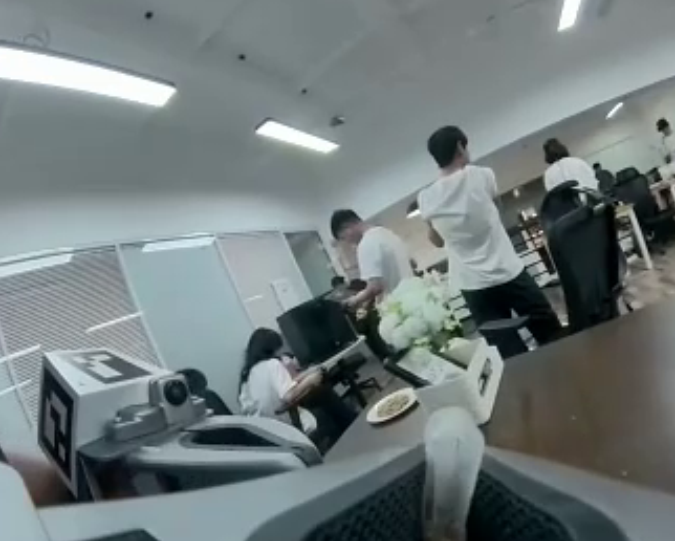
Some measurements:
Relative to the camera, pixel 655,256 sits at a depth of 2.4 meters.
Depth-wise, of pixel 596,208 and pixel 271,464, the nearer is pixel 271,464.
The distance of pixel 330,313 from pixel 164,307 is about 1.5 meters.
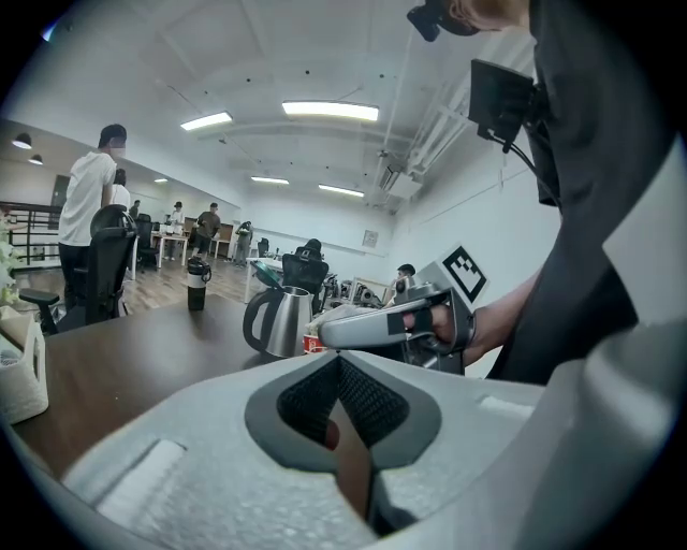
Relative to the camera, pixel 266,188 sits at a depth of 4.8 meters.
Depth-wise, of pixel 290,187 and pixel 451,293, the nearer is pixel 451,293.
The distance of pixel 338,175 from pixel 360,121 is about 2.1 meters.
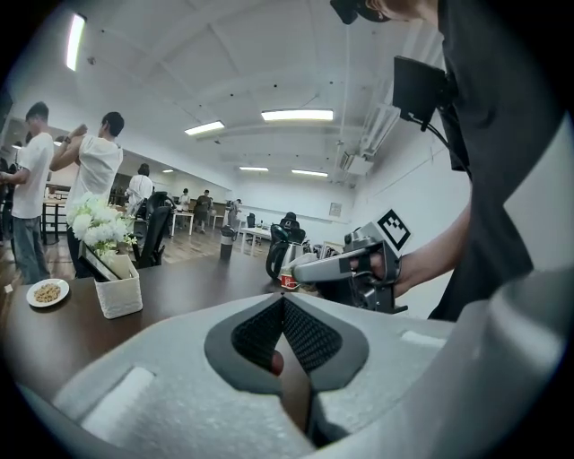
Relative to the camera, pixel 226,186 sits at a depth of 5.4 meters.
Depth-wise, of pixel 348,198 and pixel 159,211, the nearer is pixel 159,211.
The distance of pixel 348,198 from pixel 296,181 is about 2.2 meters.
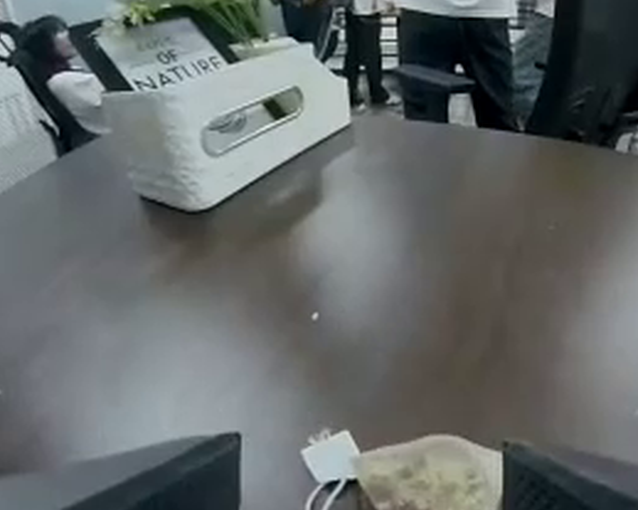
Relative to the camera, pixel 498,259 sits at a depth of 0.2 meters.
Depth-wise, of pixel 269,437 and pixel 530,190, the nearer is pixel 269,437.
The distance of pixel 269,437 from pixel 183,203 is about 0.2 meters.
